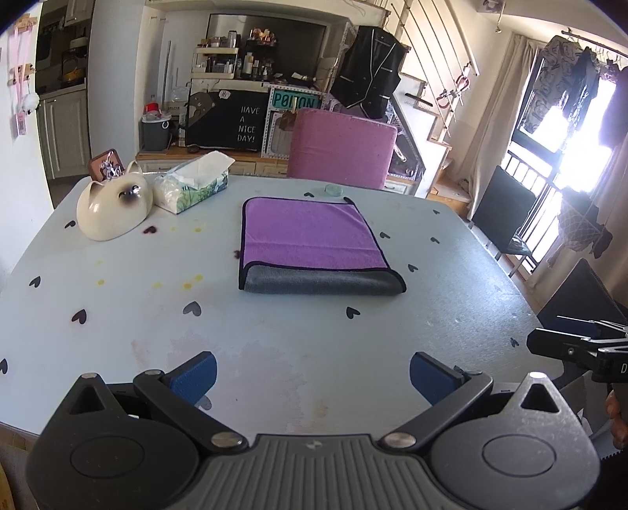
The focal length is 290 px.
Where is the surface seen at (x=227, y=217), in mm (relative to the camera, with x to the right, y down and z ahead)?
(-183, -146, 597)

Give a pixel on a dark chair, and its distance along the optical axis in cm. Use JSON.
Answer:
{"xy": [506, 212], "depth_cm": 153.3}

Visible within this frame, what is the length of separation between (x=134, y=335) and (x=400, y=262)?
0.527m

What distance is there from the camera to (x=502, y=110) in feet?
6.889

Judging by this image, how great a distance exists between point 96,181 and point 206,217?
9.95 inches

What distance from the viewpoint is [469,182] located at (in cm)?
272.2

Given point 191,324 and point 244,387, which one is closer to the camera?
point 244,387

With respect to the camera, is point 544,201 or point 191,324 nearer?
point 191,324

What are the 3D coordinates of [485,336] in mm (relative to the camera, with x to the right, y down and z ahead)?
(345, 101, 506)

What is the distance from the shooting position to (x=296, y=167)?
1.926m

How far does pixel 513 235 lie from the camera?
1.513m

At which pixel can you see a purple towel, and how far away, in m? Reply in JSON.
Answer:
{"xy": [309, 232], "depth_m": 0.611}

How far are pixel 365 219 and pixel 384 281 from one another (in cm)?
24.5

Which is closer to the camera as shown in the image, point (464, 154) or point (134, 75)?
point (134, 75)

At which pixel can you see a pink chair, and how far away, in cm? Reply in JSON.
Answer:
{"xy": [341, 147], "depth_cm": 188.8}

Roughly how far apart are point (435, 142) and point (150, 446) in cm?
270.2

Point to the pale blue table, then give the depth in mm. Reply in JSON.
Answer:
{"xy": [274, 345], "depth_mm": 402}

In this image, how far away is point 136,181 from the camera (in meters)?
0.479

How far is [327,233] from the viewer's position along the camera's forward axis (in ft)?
2.041

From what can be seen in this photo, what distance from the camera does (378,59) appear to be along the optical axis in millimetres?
1564

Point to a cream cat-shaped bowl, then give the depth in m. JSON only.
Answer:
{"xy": [114, 207], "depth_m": 0.441}

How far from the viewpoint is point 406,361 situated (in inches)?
16.88

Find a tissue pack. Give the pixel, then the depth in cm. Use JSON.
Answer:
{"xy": [192, 186], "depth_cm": 55.3}
